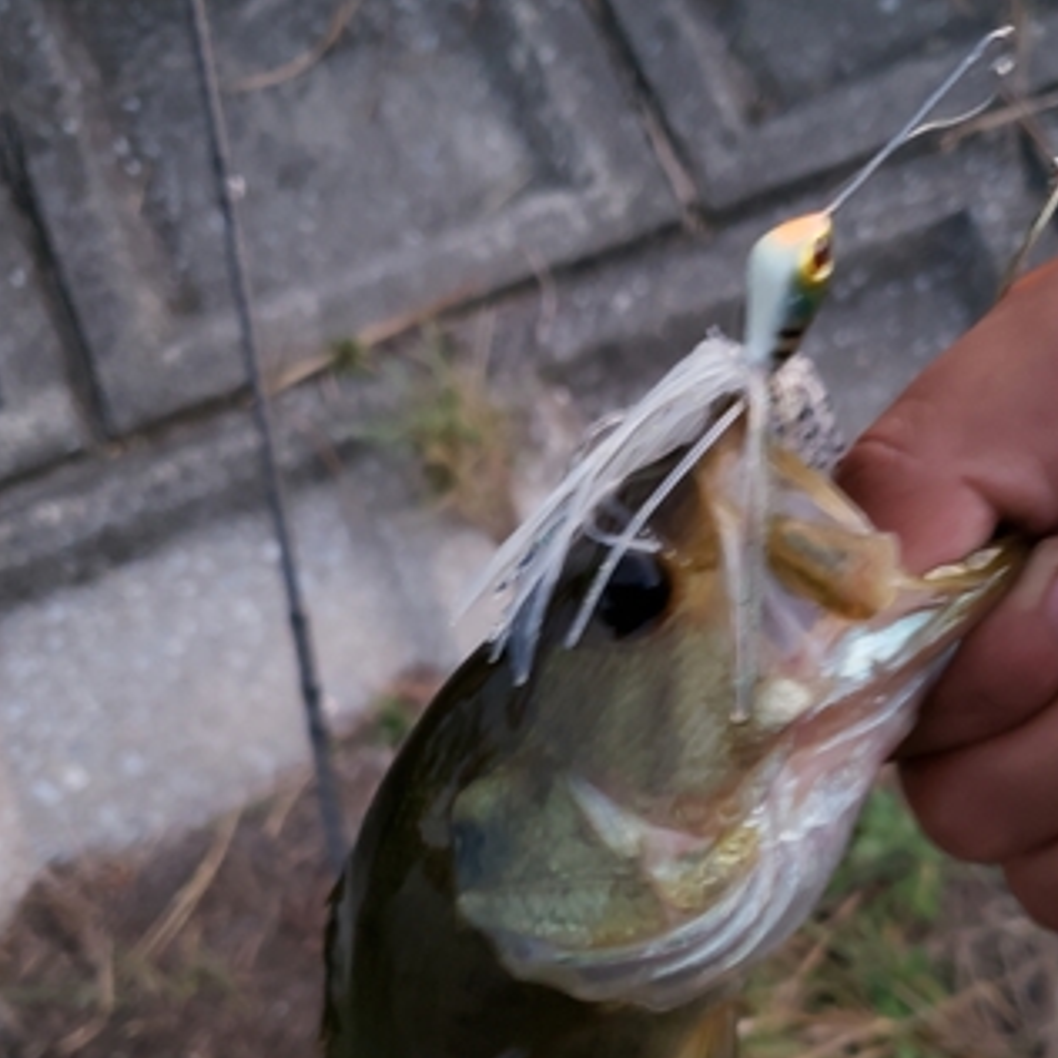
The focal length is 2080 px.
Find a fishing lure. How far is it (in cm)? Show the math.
Pixel: (708, 416)
Edge pixels: (513, 671), (1002, 28)
Size in pixels = √((1002 - 513)² + (671 - 28)²) = 808 px
Actual size ≈ 10.0 cm
Depth = focal length × actual size / size in pixels = 2080 × 10.0 / 808 = 25.7 cm
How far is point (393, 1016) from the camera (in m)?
0.32
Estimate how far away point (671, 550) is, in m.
0.27
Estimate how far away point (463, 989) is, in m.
0.31
